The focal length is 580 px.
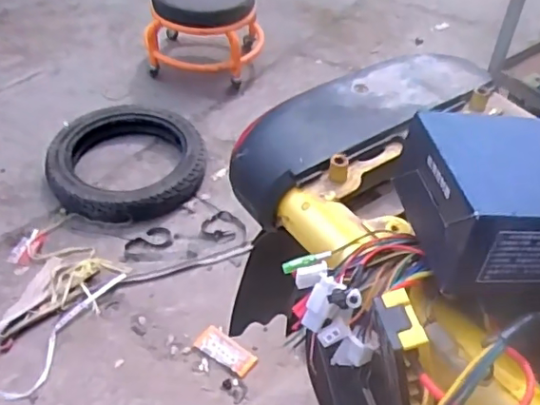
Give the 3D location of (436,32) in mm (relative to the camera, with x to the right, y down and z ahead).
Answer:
(513, -522, 1742)

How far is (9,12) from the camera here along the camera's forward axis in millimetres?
1714

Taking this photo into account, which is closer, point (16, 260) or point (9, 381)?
point (9, 381)

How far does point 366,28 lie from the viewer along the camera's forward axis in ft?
5.750

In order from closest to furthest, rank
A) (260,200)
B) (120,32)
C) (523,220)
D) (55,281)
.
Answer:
(523,220)
(260,200)
(55,281)
(120,32)

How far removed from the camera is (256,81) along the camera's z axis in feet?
5.092

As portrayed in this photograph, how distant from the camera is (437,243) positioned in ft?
1.107

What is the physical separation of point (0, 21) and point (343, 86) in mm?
1525

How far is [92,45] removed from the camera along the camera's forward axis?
5.412 ft

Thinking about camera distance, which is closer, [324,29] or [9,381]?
[9,381]

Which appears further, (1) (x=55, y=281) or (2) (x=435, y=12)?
(2) (x=435, y=12)

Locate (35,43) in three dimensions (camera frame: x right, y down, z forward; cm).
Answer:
(-65.4, -44.5, 164.7)

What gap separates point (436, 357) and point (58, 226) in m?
1.038

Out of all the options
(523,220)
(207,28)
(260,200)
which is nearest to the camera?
(523,220)

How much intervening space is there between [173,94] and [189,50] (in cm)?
20.4

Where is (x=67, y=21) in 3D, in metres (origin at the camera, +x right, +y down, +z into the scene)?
(-0.585, -0.526, 1.707)

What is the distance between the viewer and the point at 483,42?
1.717 metres

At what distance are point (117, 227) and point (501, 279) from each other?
99.0cm

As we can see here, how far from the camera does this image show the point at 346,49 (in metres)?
1.669

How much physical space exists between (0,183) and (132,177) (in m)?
0.280

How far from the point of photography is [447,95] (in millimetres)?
503

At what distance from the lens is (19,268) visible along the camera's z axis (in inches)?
45.35

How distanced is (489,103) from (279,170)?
0.710ft
